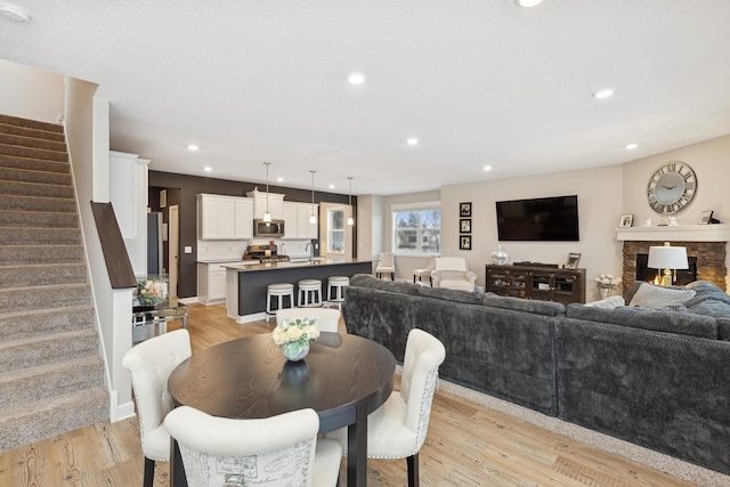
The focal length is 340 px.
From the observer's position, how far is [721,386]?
1.97 metres

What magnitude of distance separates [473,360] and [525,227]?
4.57m

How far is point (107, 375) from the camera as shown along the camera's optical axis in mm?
2727

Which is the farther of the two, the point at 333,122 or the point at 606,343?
the point at 333,122

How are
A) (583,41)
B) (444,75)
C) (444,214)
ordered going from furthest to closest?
(444,214)
(444,75)
(583,41)

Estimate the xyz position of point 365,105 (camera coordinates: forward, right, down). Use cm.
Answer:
(319, 1, -128)

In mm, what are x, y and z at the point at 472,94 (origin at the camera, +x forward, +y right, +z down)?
(2910, 910, -1261)

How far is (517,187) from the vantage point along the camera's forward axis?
696cm

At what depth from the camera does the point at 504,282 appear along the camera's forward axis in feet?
22.2

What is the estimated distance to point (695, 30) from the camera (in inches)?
79.9

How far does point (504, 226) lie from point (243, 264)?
5192 mm

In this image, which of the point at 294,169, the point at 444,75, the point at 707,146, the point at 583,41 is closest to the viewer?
the point at 583,41

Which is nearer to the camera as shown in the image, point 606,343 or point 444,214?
point 606,343

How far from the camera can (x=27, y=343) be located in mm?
2629

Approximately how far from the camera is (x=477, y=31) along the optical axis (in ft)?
6.63

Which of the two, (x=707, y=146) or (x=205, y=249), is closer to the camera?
(x=707, y=146)

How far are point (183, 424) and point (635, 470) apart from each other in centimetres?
258

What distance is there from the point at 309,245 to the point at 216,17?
702 centimetres

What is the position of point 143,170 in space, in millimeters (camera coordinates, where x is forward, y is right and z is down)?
(3914, -2519, -829)

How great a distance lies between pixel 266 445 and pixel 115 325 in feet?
7.50

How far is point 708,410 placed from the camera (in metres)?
2.01

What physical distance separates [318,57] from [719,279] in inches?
212

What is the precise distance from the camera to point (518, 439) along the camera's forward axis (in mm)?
2416
